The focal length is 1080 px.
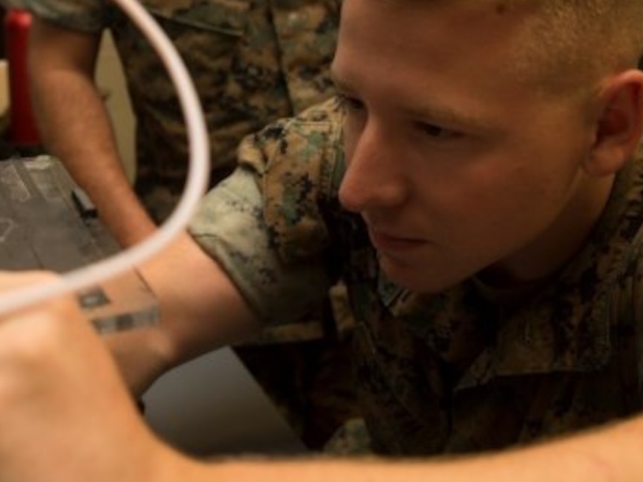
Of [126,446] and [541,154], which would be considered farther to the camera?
[541,154]

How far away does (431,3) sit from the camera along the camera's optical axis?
826mm

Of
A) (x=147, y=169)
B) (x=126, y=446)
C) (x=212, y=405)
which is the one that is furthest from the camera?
(x=147, y=169)

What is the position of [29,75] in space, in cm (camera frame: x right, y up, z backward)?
(-49, 28, -180)

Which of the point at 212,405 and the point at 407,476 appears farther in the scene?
the point at 212,405

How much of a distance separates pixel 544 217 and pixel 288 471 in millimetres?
448

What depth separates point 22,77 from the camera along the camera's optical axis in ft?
5.97

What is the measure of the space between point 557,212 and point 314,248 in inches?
11.4

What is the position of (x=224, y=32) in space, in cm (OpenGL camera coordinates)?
(-16, 34, -175)

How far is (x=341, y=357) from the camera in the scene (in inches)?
63.5

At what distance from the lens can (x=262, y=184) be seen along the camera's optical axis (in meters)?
1.14

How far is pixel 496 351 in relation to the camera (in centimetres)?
103

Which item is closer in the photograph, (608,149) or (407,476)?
(407,476)

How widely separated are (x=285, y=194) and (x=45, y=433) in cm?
66

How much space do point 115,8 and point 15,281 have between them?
127 cm

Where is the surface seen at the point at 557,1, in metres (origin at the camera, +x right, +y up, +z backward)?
(0.18, 0.19, -0.85)

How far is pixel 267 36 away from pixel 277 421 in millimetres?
789

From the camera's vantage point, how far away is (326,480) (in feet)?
1.75

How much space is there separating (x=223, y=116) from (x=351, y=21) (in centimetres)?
92

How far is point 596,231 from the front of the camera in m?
1.02

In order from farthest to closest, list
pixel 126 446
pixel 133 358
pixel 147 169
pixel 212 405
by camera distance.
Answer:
pixel 147 169 → pixel 212 405 → pixel 133 358 → pixel 126 446

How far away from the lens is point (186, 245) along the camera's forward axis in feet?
3.61

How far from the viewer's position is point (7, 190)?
762mm
